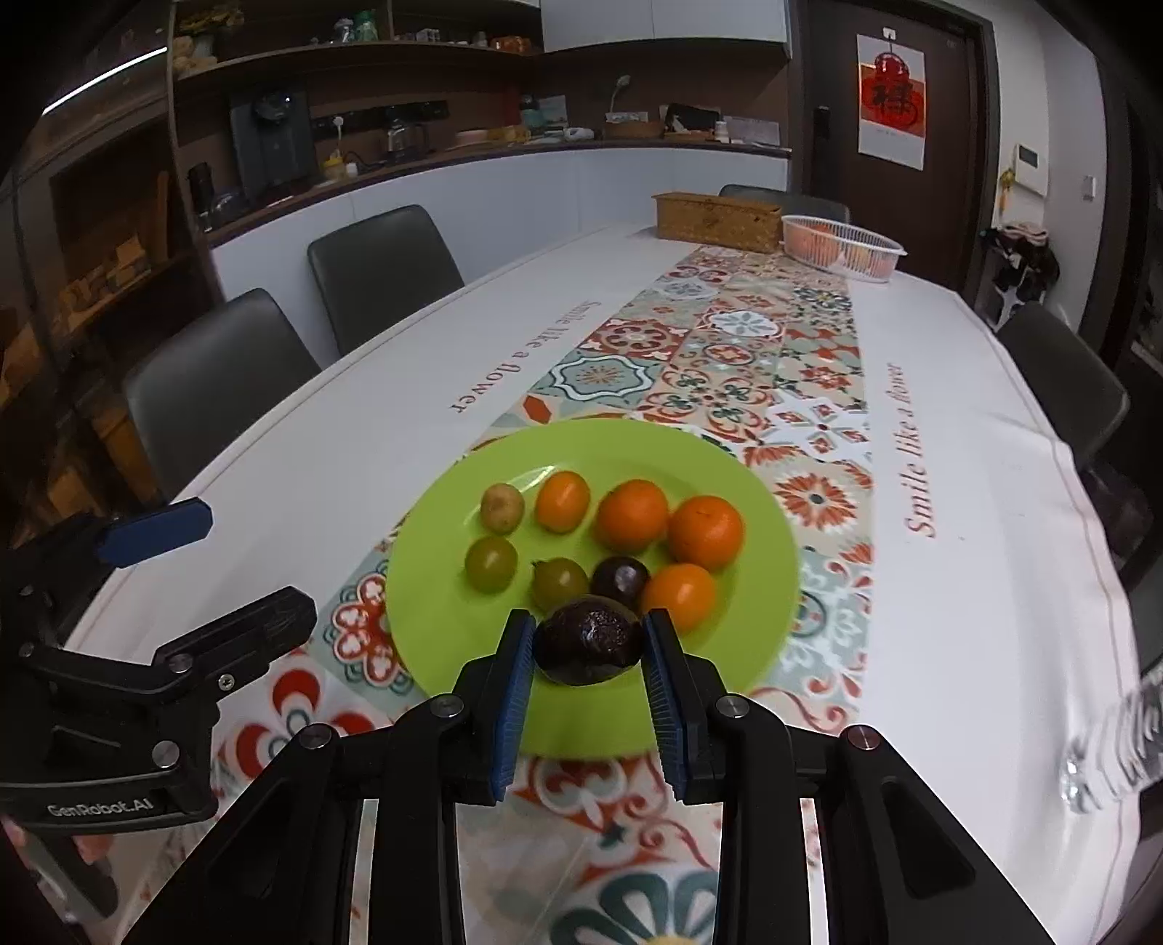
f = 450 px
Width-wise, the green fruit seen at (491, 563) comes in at 0.03 meters.
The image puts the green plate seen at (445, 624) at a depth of 0.21 meters.
